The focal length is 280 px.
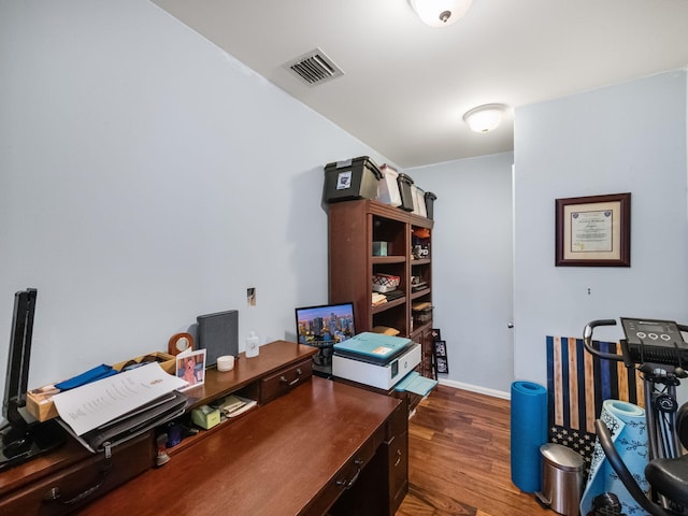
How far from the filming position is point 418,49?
4.89 ft

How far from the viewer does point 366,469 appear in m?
1.47

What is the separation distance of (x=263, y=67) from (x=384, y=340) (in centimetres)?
176

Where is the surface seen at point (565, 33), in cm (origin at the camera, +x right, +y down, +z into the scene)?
(108, -109, 138)

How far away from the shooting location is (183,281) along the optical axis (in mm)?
1338

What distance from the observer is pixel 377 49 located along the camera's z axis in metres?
1.49

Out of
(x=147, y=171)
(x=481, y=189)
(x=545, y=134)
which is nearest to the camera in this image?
(x=147, y=171)

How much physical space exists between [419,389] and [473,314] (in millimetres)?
1958

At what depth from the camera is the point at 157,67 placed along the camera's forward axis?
1.24 m

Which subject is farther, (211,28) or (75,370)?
(211,28)

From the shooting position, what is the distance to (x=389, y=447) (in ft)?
4.64

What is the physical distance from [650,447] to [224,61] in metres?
2.64

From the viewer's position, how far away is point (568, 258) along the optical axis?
1935 millimetres

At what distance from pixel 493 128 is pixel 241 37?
6.22 feet

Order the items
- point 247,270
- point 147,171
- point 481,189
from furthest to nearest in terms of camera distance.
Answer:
point 481,189, point 247,270, point 147,171

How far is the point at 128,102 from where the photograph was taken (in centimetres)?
115

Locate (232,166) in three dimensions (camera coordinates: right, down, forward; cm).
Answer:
(-61, -50, 155)

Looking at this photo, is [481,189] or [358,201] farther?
[481,189]

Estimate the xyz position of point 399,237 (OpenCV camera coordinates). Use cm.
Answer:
(53, -20, 274)

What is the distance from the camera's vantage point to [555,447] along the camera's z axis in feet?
5.84

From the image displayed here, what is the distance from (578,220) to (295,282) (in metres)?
1.95

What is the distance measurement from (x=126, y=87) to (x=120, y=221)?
54cm

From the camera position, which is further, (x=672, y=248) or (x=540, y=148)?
(x=540, y=148)
